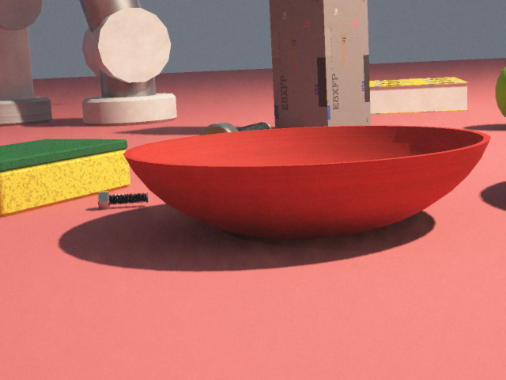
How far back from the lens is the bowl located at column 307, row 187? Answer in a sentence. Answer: The bowl located at column 307, row 187 sits 0.317 meters from the camera.
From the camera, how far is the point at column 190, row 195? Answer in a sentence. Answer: Measured from the camera, the point at column 190, row 195 is 0.340 meters away.
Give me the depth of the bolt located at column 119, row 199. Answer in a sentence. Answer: From the viewpoint of this photo, the bolt located at column 119, row 199 is 0.463 meters away.
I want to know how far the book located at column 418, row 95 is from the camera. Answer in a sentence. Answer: The distance from the camera to the book located at column 418, row 95 is 1.050 meters.
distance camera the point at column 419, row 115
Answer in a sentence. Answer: The point at column 419, row 115 appears at a camera distance of 1.010 meters.
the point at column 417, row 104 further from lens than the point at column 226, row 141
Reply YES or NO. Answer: YES
